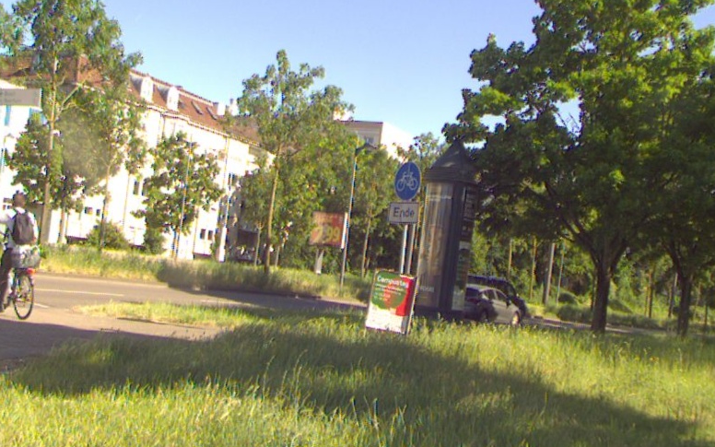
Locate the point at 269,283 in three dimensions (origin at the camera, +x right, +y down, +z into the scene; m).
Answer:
(-3.29, 2.16, 33.55)

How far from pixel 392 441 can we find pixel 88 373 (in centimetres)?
331

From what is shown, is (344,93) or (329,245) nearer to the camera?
(344,93)

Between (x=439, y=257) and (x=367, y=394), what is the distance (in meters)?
18.1

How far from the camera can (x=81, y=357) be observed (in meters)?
8.83

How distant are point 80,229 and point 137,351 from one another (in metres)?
66.8

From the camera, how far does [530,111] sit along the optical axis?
95.1 ft

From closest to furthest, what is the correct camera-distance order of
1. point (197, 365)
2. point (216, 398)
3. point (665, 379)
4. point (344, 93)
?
point (216, 398)
point (197, 365)
point (665, 379)
point (344, 93)

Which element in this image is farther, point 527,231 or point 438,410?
point 527,231

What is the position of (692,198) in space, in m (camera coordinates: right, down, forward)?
(8.27, -0.55, 23.30)

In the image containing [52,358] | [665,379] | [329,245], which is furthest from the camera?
[329,245]

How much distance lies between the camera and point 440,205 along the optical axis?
85.2ft

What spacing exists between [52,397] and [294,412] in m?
2.12

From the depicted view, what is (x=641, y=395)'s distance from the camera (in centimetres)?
1236

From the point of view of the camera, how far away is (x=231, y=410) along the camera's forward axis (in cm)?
641

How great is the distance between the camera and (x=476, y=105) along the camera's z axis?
2619 centimetres

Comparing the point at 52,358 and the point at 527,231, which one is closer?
the point at 52,358

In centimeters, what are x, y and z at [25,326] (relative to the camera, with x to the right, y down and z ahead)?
(-469, 140, 1246)

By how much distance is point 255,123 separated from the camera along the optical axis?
32435mm

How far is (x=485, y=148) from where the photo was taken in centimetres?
3035

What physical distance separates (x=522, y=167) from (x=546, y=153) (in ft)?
7.54

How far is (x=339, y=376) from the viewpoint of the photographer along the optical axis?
9.12 metres

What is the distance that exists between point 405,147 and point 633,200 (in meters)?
19.3
